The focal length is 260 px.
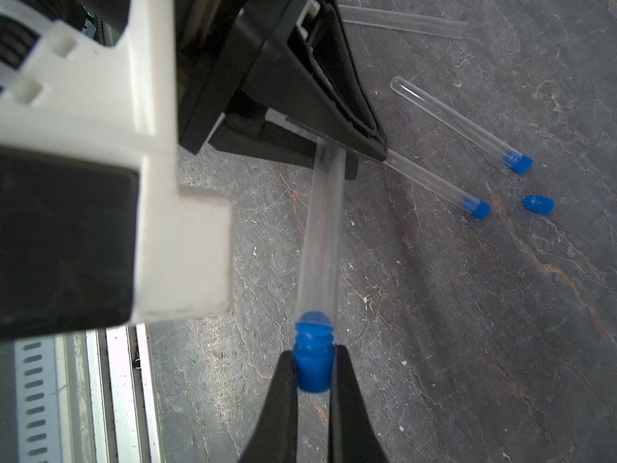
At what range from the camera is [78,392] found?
24.9 centimetres

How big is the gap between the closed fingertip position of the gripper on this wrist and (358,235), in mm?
183

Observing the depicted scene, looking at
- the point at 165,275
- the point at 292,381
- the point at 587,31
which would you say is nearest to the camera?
the point at 165,275

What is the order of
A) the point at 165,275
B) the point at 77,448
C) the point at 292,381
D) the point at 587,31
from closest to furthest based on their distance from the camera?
the point at 165,275, the point at 292,381, the point at 77,448, the point at 587,31

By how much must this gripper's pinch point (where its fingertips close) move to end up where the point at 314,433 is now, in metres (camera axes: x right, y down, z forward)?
(0.006, 0.125, 0.147)

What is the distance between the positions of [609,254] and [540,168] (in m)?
0.10

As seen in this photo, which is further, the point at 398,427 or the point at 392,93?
the point at 392,93

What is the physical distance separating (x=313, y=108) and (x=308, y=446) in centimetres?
26.8

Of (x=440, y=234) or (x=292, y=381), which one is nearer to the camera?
(x=292, y=381)

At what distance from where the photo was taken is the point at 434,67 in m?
0.29

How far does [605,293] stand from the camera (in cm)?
26.0

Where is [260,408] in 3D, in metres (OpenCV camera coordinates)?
(-0.045, 0.153, 0.246)

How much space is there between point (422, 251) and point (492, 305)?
8.2cm

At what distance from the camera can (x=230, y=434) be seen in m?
0.24

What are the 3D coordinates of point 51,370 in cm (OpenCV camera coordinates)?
(-24.9, 12.5, 25.2)

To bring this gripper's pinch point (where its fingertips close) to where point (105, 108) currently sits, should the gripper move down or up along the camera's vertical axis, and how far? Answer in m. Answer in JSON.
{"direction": "up", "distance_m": 0.071}

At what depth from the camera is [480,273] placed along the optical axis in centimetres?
26.2

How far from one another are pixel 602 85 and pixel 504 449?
1.222 feet

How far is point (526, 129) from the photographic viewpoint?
0.28m

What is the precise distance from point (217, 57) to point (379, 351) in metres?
0.25

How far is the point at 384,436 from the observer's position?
24.3 cm

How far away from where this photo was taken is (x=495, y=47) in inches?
11.63

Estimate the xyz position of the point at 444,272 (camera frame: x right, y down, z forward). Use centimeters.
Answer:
(13.7, 3.8, 26.2)

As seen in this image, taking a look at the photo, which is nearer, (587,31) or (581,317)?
(581,317)

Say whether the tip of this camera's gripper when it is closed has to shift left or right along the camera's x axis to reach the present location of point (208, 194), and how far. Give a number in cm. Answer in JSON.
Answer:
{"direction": "left", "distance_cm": 2.2}

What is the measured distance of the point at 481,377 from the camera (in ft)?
0.82

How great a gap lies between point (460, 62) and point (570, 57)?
0.415 ft
